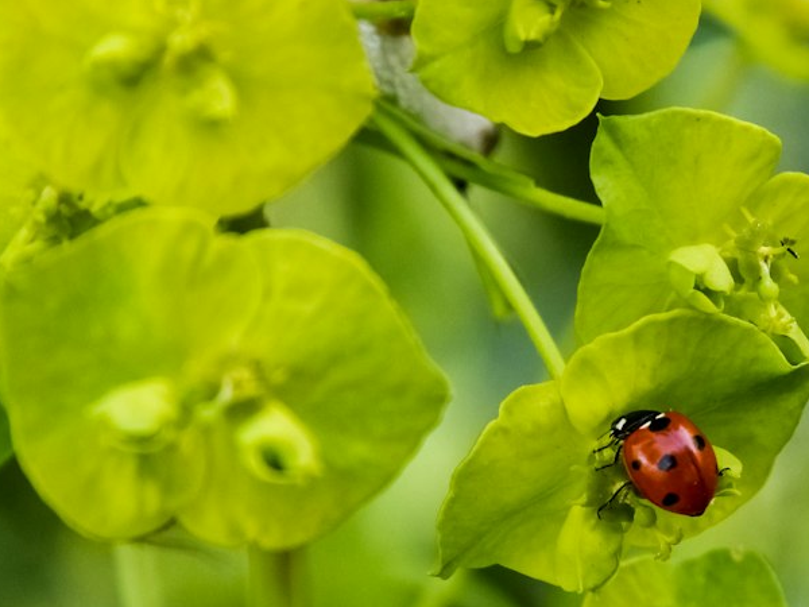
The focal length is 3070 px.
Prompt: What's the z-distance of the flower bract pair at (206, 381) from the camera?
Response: 5.8 in

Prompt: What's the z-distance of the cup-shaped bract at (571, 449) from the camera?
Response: 6.0 in

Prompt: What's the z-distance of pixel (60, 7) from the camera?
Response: 5.8 in

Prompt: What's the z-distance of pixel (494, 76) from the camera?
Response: 6.2 in

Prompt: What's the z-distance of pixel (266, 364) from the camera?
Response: 5.8 in

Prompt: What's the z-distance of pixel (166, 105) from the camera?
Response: 5.8 in

